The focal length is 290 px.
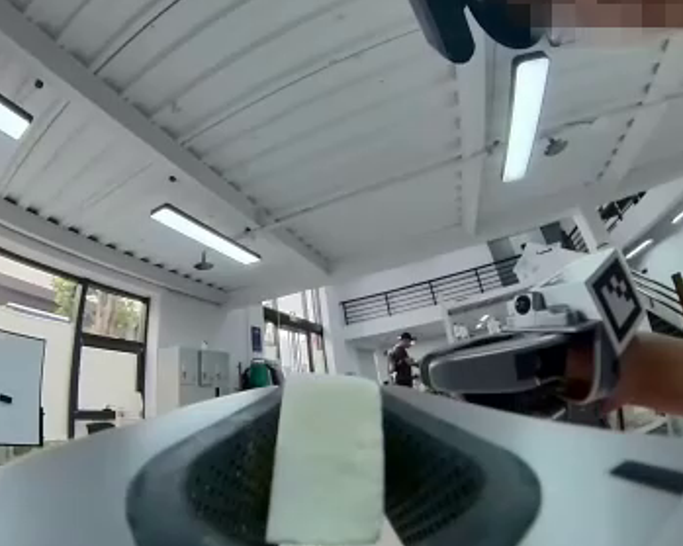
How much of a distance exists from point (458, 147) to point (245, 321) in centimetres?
441.7

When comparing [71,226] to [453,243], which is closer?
[71,226]

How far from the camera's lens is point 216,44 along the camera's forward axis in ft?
3.885

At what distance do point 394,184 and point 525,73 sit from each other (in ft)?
4.687

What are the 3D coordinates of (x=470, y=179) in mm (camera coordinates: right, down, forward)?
(1194, -842, 2520)

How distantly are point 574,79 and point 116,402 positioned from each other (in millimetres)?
5446

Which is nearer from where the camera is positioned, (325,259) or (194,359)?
(194,359)

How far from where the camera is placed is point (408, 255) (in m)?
3.807

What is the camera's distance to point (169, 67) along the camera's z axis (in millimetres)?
1229

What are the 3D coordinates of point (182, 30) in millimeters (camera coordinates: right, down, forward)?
(-779, -1205, 1062)

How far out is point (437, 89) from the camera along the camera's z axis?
169.7 centimetres

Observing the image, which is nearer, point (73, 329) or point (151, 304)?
point (73, 329)

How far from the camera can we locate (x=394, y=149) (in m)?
2.212

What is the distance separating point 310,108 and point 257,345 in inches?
177.93

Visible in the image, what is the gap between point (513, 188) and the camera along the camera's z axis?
301.0 cm

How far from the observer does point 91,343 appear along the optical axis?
267.2 centimetres

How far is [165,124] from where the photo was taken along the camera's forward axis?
5.158ft
